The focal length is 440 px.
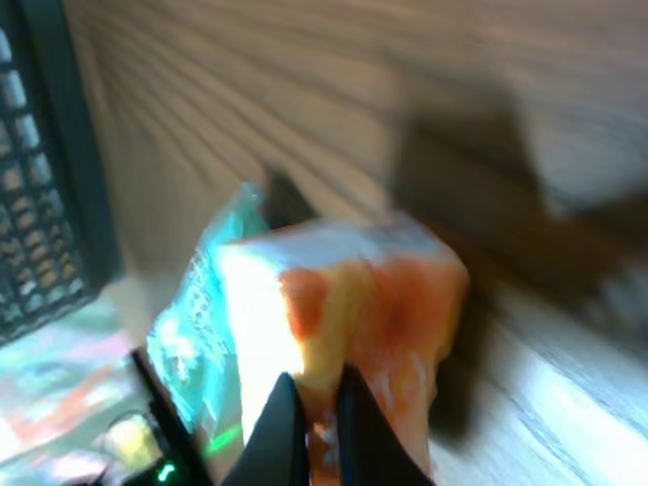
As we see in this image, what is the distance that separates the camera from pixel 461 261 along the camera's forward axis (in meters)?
0.096

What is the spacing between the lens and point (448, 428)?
11.9 centimetres

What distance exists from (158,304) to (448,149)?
0.387 m

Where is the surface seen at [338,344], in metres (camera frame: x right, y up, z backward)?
(0.003, -0.019, -0.082)

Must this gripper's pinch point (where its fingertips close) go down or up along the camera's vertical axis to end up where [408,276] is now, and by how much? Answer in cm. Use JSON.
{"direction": "up", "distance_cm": 2.8}

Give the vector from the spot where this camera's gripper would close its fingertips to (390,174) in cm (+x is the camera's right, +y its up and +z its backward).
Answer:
(1.9, 5.1, -1.0)

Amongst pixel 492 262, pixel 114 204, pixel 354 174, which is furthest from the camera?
pixel 114 204

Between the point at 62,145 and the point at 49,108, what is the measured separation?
3.5 centimetres

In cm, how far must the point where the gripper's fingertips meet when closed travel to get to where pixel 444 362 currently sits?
3.8

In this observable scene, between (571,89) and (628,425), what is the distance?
59 mm

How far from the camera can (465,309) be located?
99 millimetres

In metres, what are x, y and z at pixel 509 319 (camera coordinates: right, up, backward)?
(0.038, -0.016, -0.091)

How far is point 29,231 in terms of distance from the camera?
40.8 cm

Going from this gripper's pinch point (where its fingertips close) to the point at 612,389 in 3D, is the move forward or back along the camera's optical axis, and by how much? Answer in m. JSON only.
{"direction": "back", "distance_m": 0.017}

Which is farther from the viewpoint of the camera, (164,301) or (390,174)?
(164,301)

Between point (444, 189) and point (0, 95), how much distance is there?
39.9 cm

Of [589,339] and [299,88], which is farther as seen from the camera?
[299,88]

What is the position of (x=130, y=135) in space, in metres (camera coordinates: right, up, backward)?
(-0.132, 0.073, -0.294)

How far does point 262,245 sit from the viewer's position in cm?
9.0

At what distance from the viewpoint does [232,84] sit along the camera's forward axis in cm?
15.2

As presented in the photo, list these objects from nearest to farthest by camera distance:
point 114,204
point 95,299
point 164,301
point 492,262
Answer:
point 492,262 < point 164,301 < point 114,204 < point 95,299

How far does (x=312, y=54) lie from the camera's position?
0.113 meters

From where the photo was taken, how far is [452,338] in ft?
0.333

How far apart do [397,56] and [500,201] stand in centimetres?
3.7

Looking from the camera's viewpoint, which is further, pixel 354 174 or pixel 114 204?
pixel 114 204

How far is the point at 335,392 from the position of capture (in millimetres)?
82

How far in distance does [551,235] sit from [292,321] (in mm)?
48
